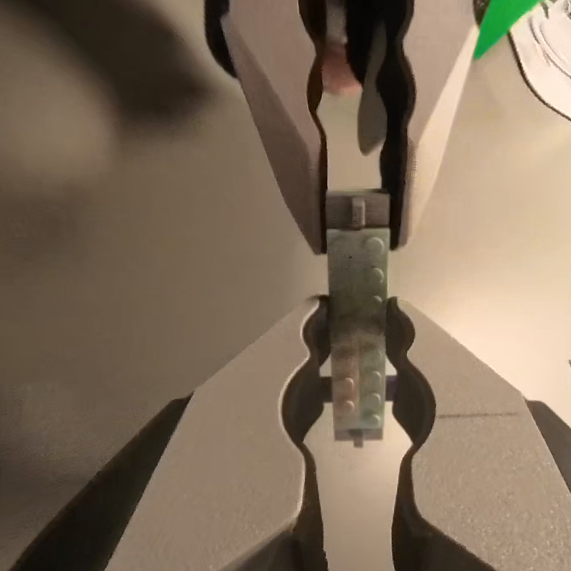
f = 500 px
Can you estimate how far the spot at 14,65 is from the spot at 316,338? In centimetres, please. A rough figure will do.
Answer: The distance is about 18 centimetres.
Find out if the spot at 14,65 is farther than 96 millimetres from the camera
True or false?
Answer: True
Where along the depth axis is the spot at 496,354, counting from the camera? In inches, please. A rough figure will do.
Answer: That's 10 inches.
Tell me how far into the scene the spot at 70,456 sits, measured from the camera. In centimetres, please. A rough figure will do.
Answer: Around 16 centimetres.
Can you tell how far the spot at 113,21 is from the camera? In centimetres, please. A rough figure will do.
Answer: I'd say 26 centimetres.
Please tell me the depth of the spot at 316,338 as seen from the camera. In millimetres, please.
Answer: It's about 120 millimetres away.
